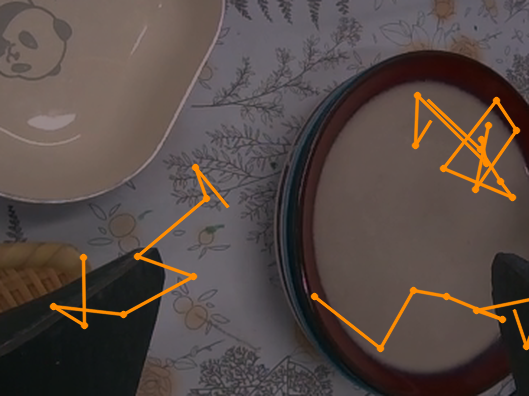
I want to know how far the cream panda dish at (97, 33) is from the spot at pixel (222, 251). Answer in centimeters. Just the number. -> 12.4
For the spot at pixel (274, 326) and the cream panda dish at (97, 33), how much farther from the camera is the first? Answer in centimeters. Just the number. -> 5.3
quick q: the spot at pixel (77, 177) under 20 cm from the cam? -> No
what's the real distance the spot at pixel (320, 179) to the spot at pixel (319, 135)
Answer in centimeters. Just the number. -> 2.3
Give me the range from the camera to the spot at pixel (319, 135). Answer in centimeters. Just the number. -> 28.9
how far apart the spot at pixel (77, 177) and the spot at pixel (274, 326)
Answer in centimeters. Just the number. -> 13.2
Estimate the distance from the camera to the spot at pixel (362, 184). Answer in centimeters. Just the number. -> 30.9
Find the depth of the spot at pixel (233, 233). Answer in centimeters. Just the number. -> 31.0
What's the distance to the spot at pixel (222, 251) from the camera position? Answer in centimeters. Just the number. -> 30.8
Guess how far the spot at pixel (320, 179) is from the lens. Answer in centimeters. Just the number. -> 29.4
